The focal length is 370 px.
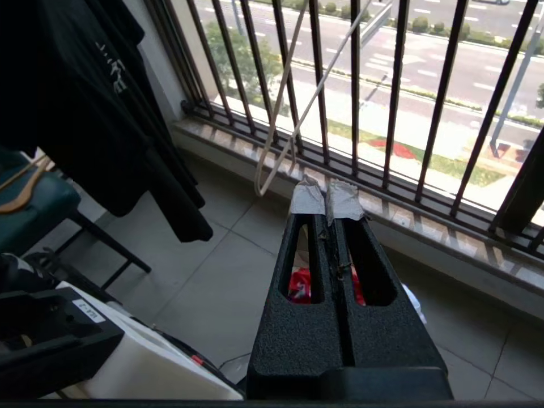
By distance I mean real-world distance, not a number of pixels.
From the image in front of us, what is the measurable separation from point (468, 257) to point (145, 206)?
152.2 centimetres

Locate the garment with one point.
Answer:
(299,286)

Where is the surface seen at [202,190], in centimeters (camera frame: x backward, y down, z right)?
(-192.9, -7.0, -35.9)

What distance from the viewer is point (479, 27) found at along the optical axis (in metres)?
0.76

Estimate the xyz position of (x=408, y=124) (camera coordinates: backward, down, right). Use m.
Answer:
(-1.093, -0.240, 0.414)

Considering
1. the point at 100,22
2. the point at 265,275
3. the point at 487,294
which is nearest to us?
the point at 100,22

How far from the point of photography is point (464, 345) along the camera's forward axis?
1263mm

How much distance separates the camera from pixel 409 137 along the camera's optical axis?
1.13m

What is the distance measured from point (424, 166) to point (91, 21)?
3.160 ft

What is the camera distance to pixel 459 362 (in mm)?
1237

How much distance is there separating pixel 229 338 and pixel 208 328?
9.9 cm

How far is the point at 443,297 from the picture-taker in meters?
1.37

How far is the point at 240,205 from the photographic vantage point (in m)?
1.83

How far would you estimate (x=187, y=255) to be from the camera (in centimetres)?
172.7

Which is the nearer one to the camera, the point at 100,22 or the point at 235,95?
the point at 100,22

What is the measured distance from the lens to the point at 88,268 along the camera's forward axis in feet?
5.83

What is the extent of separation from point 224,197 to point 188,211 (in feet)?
2.78

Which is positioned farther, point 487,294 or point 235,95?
point 235,95
